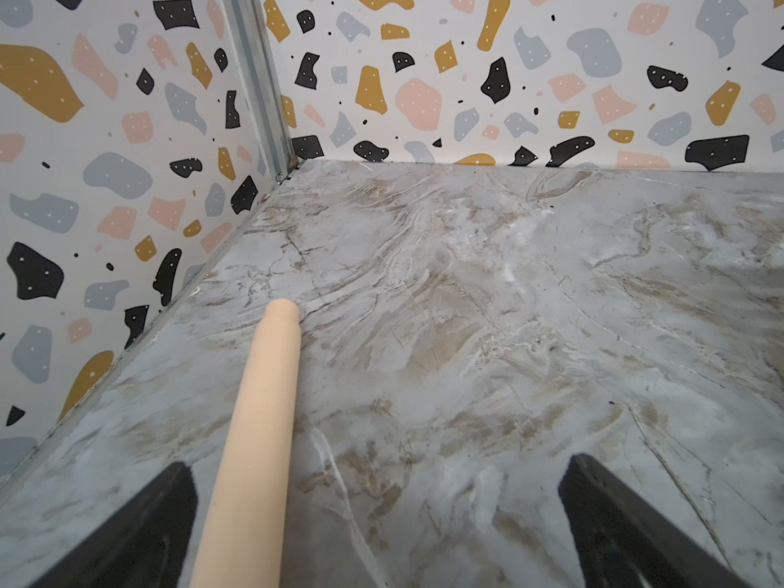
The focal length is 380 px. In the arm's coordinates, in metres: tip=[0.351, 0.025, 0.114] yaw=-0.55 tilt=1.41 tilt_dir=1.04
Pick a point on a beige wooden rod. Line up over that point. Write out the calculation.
Beige wooden rod: at (261, 427)
Spot straight below the gripper: below the picture
Gap right in the picture ≈ -0.065 m
Gap up in the picture ≈ 0.067 m
Picture right, in the arm's axes = (cos(yaw), sin(yaw)) = (cos(-0.55), sin(-0.55)) = (0.853, -0.523)
Picture up, in the arm's axes = (-sin(yaw), cos(yaw)) = (0.523, 0.853)
Move = gap right × picture right + gap up × picture up = -0.065 × (0.853, -0.523) + 0.067 × (0.523, 0.853) = (-0.020, 0.091) m
Goal = tip + move = (0.351, 0.025) + (-0.020, 0.091) = (0.331, 0.116) m
Distance to move = √((-0.020)² + 0.091²) = 0.093 m
Lined up before moving (within 0.02 m)? 0.093 ≥ 0.02, so no
